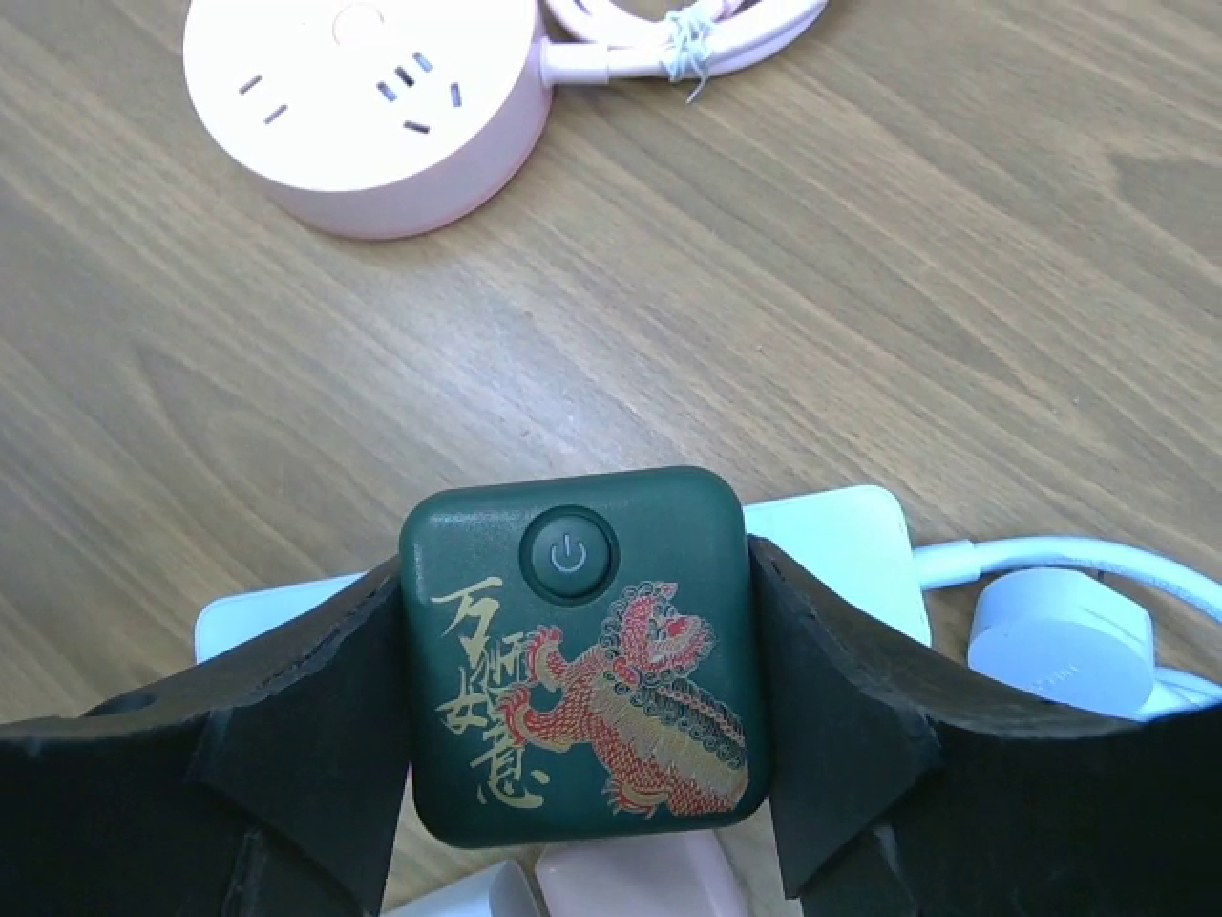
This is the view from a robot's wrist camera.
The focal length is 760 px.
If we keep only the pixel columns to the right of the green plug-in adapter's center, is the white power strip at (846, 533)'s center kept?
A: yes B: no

A: yes

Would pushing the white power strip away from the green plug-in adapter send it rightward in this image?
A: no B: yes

B: yes

